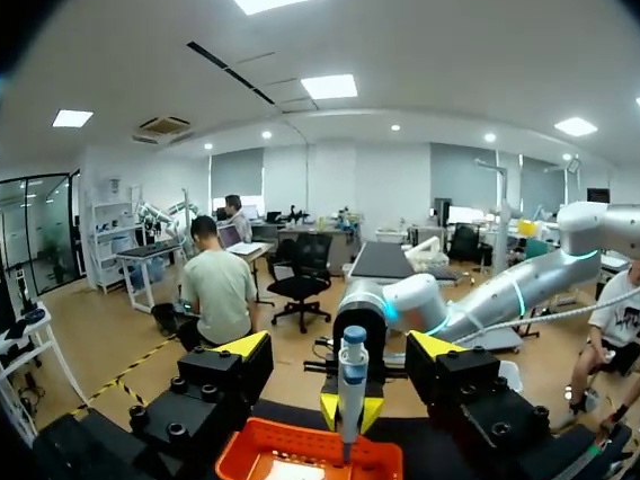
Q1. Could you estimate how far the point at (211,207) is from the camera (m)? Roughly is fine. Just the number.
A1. 5.8

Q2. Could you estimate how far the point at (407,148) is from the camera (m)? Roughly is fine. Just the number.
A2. 4.6

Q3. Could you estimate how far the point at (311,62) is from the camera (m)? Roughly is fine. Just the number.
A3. 1.9

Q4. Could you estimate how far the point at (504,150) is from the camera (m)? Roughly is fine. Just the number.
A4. 3.9

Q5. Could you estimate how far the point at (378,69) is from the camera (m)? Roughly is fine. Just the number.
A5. 2.0

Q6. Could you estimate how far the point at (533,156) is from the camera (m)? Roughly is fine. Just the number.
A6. 3.7

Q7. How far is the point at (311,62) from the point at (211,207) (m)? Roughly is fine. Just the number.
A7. 4.8

